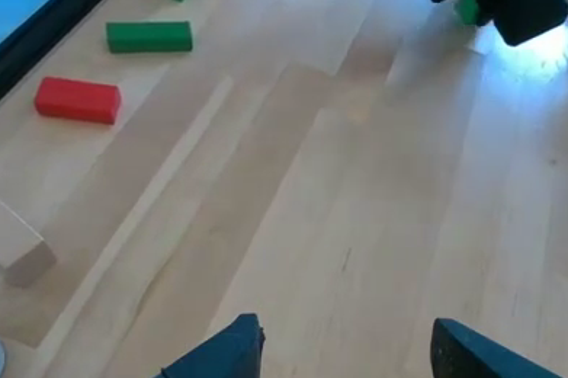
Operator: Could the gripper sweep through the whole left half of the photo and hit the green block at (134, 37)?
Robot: yes
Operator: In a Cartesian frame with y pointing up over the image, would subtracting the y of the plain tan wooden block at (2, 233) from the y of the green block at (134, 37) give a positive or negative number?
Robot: positive
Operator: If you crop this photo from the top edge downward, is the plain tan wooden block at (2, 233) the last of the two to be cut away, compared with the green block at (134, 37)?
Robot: yes
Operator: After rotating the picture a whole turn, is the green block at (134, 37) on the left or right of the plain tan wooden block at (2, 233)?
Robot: right
